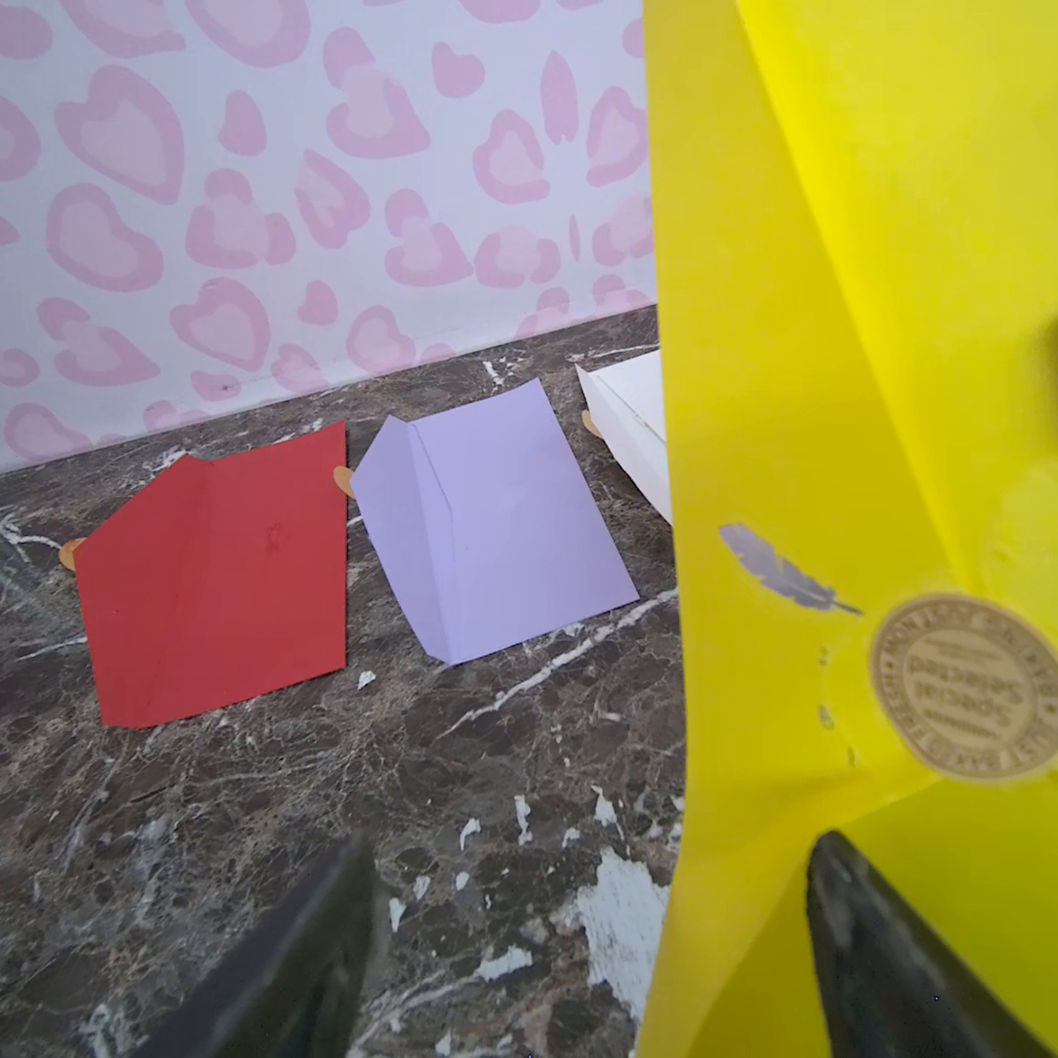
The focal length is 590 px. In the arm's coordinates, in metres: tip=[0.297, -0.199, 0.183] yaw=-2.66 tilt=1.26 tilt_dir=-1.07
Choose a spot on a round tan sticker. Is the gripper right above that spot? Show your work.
Round tan sticker: at (971, 677)
Where the gripper would land: (612, 1030)
Gap right in the picture ≈ 0.054 m
Gap up in the picture ≈ 0.011 m
Picture right, in the arm's axes = (cos(yaw), sin(yaw)) = (cos(-2.66), sin(-2.66)) = (-0.886, -0.463)
Picture up, in the arm's axes = (-sin(yaw), cos(yaw)) = (0.463, -0.886)
Move = gap right * picture right + gap up * picture up = 0.054 * (-0.886, -0.463) + 0.011 * (0.463, -0.886) = (-0.043, -0.035) m
Target = tip + move = (0.297, -0.199) + (-0.043, -0.035) = (0.254, -0.234) m
Length of the move = sqrt((-0.043)^2 + (-0.035)^2) = 0.055 m
Lined up (within 0.02 m)? 0.055 >= 0.02, so no
